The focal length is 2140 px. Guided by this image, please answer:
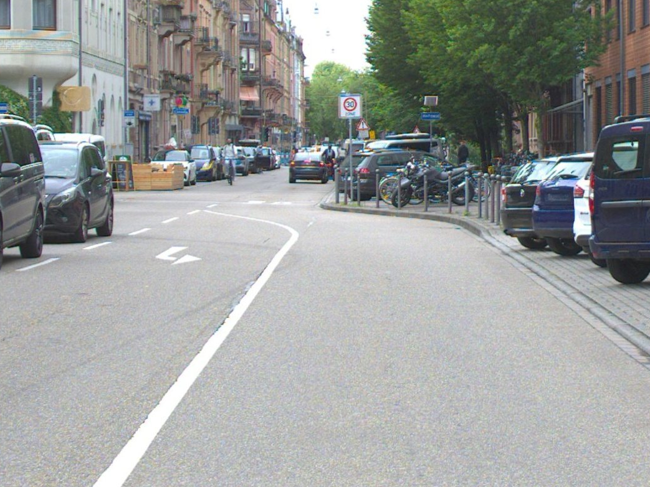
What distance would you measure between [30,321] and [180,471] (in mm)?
8448

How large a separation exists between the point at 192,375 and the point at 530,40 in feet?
178

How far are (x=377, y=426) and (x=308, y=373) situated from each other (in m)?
2.63

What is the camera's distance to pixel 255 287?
23432mm

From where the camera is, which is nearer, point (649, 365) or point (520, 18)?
point (649, 365)

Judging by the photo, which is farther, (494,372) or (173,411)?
(494,372)

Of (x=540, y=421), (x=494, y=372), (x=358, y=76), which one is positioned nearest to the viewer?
(x=540, y=421)

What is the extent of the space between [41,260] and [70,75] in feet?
154

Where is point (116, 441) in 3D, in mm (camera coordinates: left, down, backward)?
(1089, 1032, -11304)

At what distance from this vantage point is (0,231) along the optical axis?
25.4 meters

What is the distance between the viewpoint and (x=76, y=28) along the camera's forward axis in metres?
74.3

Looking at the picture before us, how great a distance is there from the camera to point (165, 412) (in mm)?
12450

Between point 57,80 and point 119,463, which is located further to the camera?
point 57,80

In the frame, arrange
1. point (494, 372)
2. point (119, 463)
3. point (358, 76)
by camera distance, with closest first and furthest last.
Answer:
point (119, 463)
point (494, 372)
point (358, 76)

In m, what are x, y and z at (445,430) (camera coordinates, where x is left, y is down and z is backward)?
(-0.67, 1.03, -11.91)

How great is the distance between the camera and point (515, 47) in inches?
2641

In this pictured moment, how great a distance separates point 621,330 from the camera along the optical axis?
18633mm

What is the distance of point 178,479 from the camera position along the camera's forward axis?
1012 cm

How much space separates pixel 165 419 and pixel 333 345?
474cm

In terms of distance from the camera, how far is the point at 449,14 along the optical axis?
7524cm

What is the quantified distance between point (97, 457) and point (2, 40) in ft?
209

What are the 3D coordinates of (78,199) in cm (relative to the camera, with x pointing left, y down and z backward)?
(385, -69, -3367)

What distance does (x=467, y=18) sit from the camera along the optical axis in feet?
227
